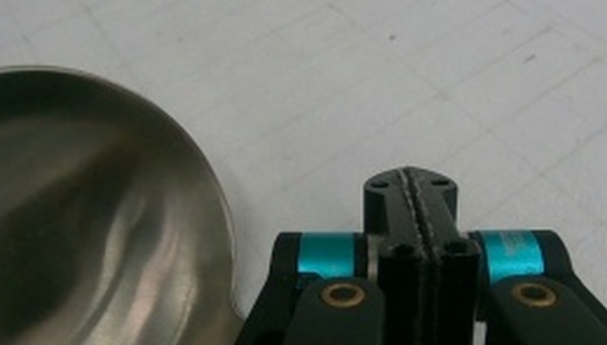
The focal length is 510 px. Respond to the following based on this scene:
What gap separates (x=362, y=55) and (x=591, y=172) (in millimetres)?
78

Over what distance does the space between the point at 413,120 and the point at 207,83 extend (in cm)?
6.7

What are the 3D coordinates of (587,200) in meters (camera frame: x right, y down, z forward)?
(0.071, 0.007, 0.120)

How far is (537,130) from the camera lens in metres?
0.14

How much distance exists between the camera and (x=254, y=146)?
0.484 ft

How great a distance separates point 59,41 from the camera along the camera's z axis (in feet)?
0.63

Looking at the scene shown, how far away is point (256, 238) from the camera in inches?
5.06

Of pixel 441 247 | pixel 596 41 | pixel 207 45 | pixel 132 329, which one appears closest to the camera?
pixel 441 247

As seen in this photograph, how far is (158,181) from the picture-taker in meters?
0.10

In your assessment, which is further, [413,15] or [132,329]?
[413,15]

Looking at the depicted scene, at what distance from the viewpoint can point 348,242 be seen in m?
0.08

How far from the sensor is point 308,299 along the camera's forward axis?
0.07 metres

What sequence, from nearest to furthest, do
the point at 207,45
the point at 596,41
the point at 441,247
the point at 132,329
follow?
the point at 441,247, the point at 132,329, the point at 596,41, the point at 207,45

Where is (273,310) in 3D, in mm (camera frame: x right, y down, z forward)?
(-4, 20, 74)

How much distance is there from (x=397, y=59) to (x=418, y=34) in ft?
0.05

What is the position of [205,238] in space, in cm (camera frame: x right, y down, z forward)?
(-1.9, 1.3, 10.0)

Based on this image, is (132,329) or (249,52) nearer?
(132,329)

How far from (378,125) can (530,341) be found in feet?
0.31

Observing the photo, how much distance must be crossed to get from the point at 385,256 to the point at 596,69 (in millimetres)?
114

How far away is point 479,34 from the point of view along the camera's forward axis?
6.44 inches

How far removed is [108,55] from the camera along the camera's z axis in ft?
0.60

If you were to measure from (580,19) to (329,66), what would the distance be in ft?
0.28
